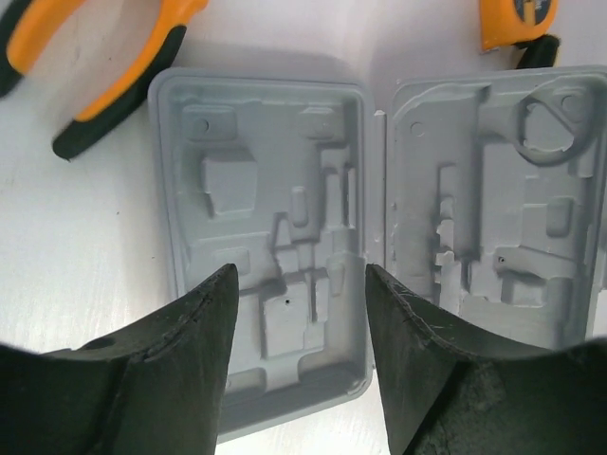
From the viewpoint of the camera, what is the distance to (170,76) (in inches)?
7.23

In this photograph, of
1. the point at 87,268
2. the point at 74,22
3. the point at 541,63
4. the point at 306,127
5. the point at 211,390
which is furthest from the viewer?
the point at 541,63

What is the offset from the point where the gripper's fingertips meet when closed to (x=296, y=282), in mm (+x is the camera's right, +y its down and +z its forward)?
(-4, 15, 75)

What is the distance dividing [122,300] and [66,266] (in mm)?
32

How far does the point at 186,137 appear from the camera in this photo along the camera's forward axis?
0.190 metres

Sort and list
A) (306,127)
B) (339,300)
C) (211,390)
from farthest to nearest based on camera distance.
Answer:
(339,300)
(306,127)
(211,390)

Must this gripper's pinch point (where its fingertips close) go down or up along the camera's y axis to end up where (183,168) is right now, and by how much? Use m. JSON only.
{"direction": "up", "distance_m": 0.049}

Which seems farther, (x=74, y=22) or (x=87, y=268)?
(x=87, y=268)

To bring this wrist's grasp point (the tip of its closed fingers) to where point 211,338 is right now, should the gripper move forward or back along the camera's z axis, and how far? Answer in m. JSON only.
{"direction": "back", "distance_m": 0.042}

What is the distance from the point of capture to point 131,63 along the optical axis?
0.179 m

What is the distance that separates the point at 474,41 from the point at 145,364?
29.3 centimetres

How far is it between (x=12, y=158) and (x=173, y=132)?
7.1 centimetres

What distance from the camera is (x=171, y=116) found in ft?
0.615

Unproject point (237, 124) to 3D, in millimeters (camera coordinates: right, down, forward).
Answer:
(-38, -57, 201)

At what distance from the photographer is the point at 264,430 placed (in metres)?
0.246

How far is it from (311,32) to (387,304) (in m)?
0.172

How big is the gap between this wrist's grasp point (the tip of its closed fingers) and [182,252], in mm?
78

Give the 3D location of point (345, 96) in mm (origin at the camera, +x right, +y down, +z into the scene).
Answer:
(24, -81, 226)

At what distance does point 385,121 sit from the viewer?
0.770ft

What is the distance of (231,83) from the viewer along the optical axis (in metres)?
0.198

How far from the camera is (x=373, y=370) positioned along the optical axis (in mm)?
251

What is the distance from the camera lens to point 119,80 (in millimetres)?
169

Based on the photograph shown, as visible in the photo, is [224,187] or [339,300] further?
[339,300]

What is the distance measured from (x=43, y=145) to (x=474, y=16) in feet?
0.919

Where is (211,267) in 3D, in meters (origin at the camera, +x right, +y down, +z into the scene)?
(-0.052, 0.022, 0.203)

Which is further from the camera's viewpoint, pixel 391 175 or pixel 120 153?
pixel 391 175

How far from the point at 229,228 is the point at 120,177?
61 mm
